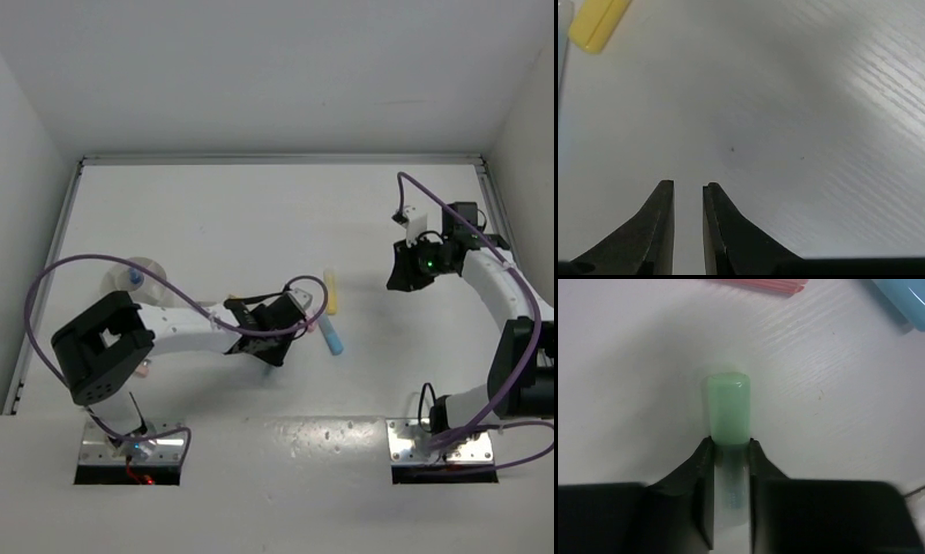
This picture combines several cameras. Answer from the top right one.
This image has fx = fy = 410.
Say the depth of the spot at (x=750, y=7). Answer in millimetres.
=> 230 mm
Checking: how far is the spot at (x=759, y=136) from my camera right now, in millimetres?
=> 244 mm
If I'm looking through this camera, how far away is the spot at (x=565, y=58), in millimetres?
=> 258 mm
what depth is the spot at (x=842, y=157) at
Answer in millimetres.
=> 237 mm
